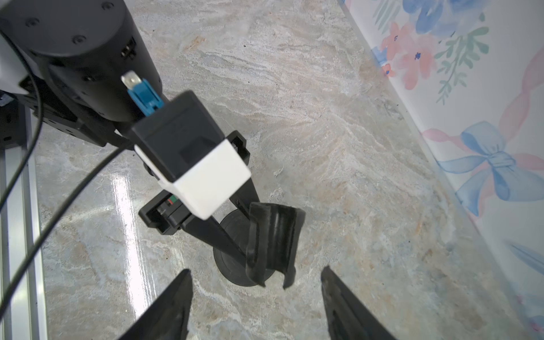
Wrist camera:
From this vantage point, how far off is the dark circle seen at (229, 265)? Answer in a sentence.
Along the camera's viewing axis, the dark circle seen at (229, 265) is 29.7cm out.
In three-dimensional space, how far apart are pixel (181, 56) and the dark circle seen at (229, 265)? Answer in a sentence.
The 3D distance between pixel (181, 56) and the dark circle seen at (229, 265) comes to 39.4cm.
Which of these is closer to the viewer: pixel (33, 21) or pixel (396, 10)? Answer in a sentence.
In this photo, of pixel (33, 21) and pixel (396, 10), the one closer to the camera is pixel (33, 21).
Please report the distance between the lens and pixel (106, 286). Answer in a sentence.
Pixel (106, 286) appears at a camera distance of 26.5cm.
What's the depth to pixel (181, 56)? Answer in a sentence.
Along the camera's viewing axis, pixel (181, 56) is 39.2cm out.
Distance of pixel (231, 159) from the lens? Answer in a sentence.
Pixel (231, 159) has a depth from the camera of 8.6cm.
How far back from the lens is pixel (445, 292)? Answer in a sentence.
Looking through the camera, pixel (445, 292) is about 36.8cm away.
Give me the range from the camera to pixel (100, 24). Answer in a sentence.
Seen from the camera, pixel (100, 24) lies at a depth of 9.9cm.
